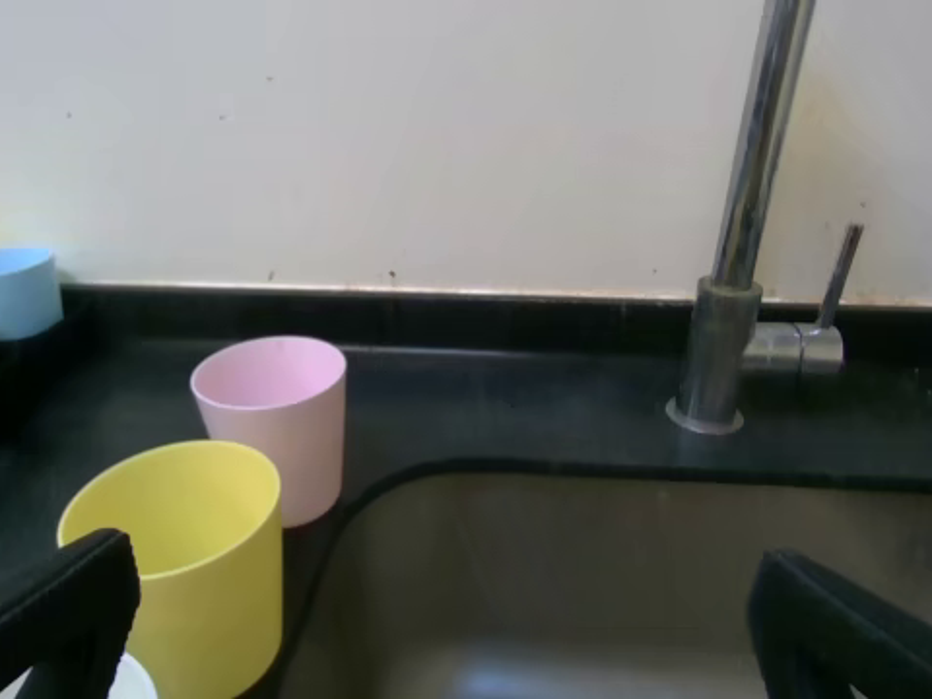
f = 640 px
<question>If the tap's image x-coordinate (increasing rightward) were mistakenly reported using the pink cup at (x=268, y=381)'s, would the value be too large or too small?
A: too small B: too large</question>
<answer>A</answer>
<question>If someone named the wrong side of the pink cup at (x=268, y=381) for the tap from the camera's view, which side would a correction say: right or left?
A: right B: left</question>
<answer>A</answer>
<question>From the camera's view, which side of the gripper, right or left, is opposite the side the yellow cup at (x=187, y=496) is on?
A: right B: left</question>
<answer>A</answer>
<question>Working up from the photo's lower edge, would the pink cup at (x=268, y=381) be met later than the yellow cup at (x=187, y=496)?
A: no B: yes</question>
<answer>B</answer>
